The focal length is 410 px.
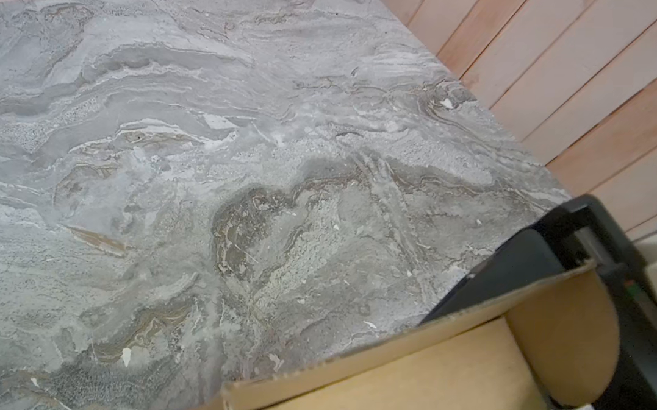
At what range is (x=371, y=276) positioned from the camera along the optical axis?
0.41 meters

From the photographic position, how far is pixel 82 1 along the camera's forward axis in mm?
435

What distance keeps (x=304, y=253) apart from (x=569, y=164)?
491 millimetres

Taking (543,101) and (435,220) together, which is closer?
(435,220)

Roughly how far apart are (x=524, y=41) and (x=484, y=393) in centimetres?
63.4

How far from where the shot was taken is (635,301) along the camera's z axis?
17.8 centimetres

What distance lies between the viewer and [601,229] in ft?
0.62

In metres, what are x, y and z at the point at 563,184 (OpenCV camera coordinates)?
(0.333, -0.020, 0.719)

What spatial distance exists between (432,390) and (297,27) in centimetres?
52.5

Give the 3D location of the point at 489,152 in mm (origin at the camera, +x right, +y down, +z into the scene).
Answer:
(202, -59, 627)

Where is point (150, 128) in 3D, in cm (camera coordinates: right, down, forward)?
(-17.5, -7.0, 38.4)

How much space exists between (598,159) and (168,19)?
0.61 meters

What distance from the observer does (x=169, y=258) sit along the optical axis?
0.32 m

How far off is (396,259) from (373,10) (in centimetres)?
42.6

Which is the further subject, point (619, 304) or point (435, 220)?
point (435, 220)

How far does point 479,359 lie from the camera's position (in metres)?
0.17

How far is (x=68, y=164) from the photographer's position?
12.64 inches

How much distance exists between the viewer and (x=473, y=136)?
633 millimetres

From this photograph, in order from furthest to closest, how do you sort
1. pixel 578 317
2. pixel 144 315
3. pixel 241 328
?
pixel 241 328 > pixel 144 315 > pixel 578 317

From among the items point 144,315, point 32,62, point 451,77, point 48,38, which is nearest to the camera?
point 144,315

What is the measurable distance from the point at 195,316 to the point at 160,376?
5.2 centimetres

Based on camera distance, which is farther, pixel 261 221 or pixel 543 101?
pixel 543 101

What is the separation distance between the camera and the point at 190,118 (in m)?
0.41
